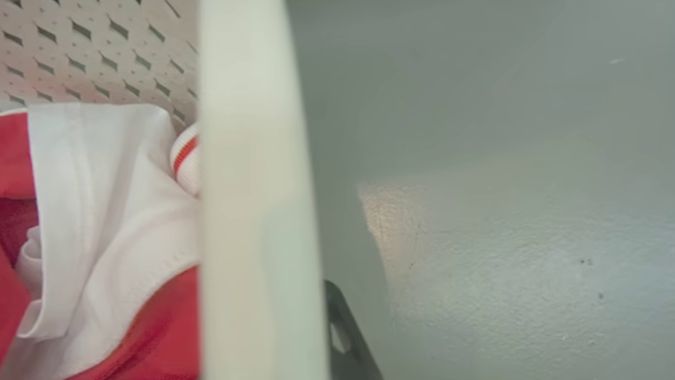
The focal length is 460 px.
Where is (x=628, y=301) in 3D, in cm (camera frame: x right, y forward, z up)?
(12.7, 20.2, -4.8)

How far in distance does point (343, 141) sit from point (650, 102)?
140mm

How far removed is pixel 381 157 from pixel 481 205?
55mm

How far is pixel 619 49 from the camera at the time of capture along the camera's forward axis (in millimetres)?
234

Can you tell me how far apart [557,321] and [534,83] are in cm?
11.3

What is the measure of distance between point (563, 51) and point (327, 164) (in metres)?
0.12

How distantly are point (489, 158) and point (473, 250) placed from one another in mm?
45

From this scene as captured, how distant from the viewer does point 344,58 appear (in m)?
0.26

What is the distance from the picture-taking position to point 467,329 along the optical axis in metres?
0.21

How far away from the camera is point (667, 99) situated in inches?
8.79

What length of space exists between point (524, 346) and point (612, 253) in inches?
2.20

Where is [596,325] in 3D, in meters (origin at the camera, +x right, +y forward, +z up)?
(0.114, 0.201, -0.059)

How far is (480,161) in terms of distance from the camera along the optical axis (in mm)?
233

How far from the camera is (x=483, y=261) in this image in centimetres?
21.9

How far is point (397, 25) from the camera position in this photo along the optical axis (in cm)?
26.1

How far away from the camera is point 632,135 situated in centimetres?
22.2

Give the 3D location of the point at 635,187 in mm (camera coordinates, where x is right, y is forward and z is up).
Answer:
(132, 215, 0)

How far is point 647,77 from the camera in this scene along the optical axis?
0.23 metres
